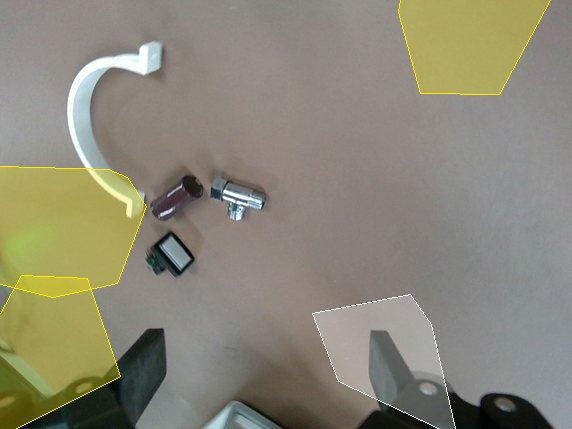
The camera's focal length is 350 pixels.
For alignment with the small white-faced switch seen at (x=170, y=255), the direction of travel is left.
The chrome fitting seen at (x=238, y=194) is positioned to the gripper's left.
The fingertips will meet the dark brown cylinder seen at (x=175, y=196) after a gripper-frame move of 4.5 inches to the left, 2.7 inches up and 8.8 inches forward.
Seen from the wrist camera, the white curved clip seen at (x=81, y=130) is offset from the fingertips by 8.8 inches to the left.
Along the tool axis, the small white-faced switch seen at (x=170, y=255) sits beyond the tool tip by 10.3 inches.
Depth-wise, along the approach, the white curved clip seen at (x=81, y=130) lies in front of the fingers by 9.4 inches.
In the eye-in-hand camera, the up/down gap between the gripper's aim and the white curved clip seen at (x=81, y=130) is 5.5 inches up.
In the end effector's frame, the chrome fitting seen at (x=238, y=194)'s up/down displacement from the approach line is 2.7 inches up.
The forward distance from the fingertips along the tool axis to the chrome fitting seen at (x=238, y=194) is 8.3 inches.
